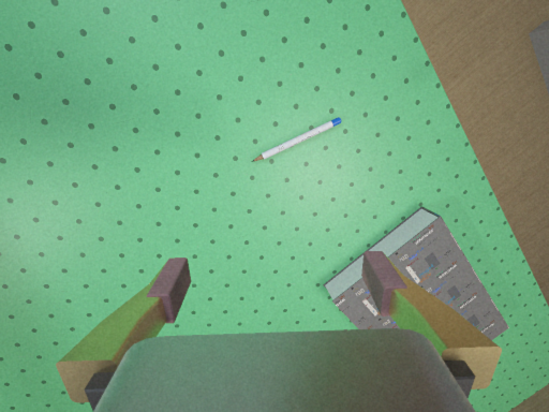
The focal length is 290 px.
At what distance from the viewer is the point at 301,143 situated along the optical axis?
31.2cm

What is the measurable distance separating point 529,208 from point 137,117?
5.827 feet

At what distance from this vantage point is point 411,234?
344 millimetres

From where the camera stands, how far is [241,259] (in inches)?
13.60

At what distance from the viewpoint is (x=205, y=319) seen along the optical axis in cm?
36.4

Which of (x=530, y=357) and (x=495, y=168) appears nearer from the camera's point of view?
(x=530, y=357)

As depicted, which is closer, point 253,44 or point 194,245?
point 253,44

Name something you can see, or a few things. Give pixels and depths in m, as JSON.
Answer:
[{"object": "book", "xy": [426, 266], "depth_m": 0.352}, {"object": "pen", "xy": [298, 138], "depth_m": 0.303}]

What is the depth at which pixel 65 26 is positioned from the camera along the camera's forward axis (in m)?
0.245

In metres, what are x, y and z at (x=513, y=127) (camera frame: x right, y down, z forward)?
(1.029, -0.340, 1.239)

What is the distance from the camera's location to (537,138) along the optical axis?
1.279m

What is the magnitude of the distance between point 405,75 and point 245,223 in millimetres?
238

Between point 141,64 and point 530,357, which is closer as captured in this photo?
point 141,64

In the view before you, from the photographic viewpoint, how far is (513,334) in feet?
1.557

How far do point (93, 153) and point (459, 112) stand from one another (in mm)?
1335

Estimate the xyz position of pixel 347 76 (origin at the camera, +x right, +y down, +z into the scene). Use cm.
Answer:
(7.6, -13.4, 29.8)

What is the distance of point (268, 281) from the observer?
36.2 centimetres

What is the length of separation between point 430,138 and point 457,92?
41.21 inches
